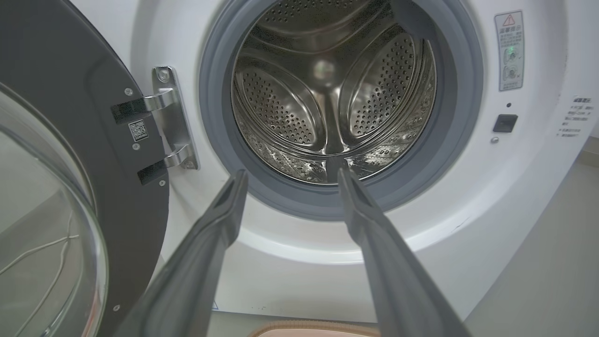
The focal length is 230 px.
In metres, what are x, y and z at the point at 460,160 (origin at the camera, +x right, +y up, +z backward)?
(0.215, 0.003, -0.305)

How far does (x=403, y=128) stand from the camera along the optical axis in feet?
2.091

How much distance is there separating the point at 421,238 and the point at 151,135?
16.01 inches

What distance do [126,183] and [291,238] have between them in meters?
0.261

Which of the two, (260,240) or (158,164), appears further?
(260,240)

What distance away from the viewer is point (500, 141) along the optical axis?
0.285 meters

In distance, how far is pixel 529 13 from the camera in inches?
8.45

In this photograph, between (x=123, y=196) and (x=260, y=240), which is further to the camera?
(x=260, y=240)

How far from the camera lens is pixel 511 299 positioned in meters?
0.549

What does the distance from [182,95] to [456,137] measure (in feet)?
1.138

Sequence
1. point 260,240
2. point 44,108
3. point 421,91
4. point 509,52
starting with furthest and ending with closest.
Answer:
point 421,91 > point 260,240 > point 509,52 > point 44,108

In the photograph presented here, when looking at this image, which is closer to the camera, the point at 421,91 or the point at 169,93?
the point at 169,93

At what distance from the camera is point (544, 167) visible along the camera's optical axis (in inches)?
10.87

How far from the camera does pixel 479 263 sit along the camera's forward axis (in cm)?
37.4

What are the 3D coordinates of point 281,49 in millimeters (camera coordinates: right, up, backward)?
(-43, 289, -591)

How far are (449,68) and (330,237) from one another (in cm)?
29.7

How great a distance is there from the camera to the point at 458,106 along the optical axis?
0.268 meters

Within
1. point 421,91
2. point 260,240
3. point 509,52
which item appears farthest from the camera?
point 421,91

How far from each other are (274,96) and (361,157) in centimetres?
31.0

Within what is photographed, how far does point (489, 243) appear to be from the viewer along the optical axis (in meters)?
0.349

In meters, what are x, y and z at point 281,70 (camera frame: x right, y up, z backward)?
(-0.042, 0.248, -0.620)

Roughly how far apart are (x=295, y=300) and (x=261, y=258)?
0.144 metres

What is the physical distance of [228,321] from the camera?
52.9 centimetres
